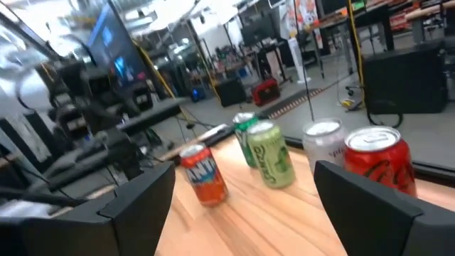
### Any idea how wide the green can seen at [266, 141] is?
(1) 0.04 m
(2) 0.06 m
2

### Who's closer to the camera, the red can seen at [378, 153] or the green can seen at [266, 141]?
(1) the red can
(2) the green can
1

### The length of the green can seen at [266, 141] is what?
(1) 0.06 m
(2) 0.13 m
2

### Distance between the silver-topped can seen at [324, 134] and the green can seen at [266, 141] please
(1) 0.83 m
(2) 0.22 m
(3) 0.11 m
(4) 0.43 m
3

